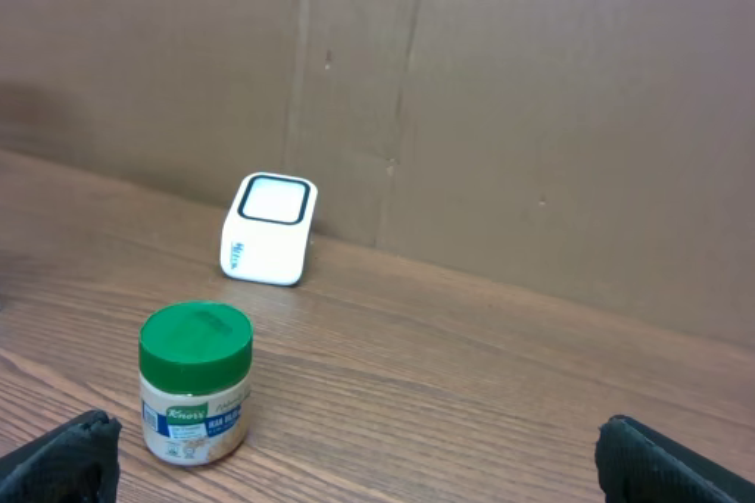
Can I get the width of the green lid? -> approx. 59 mm
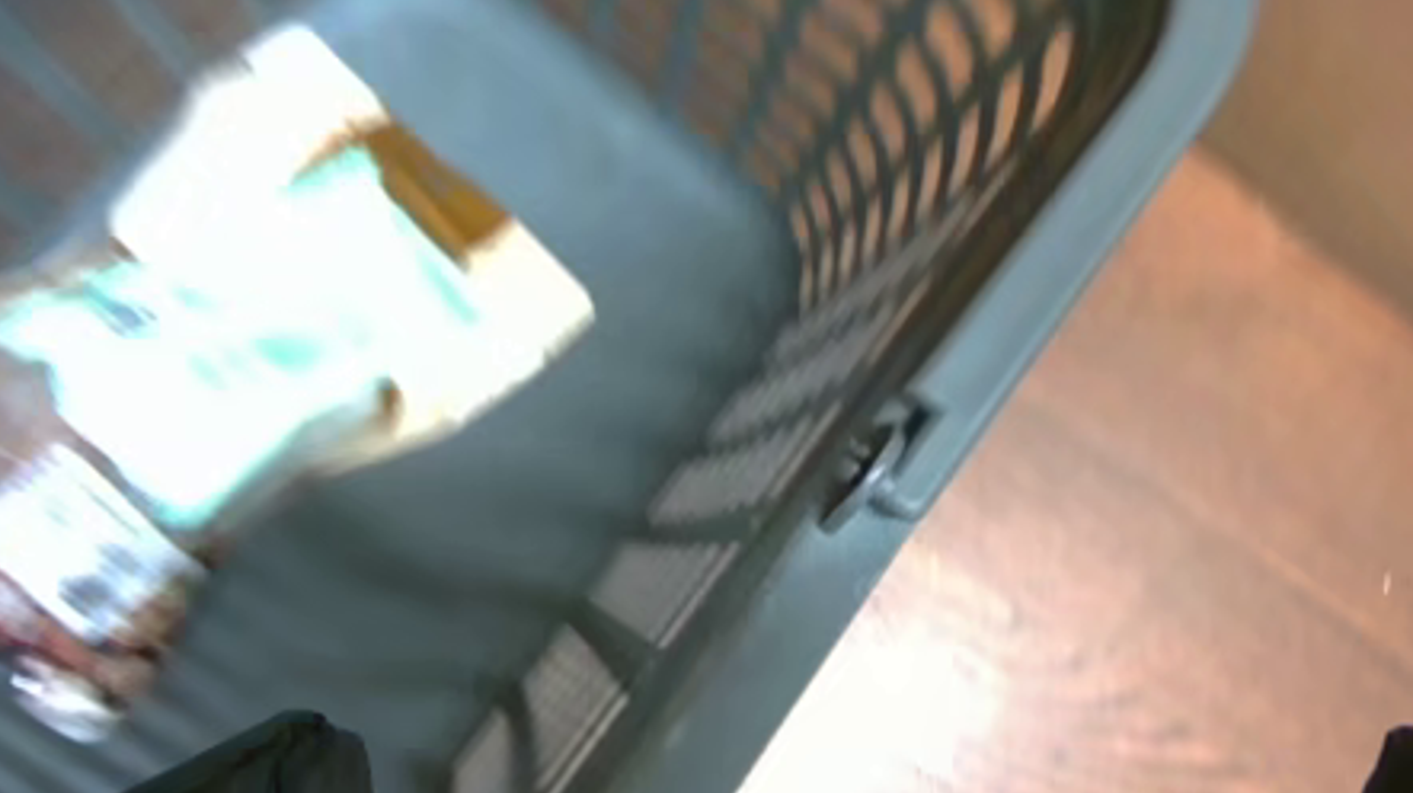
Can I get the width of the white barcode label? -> approx. 54 mm
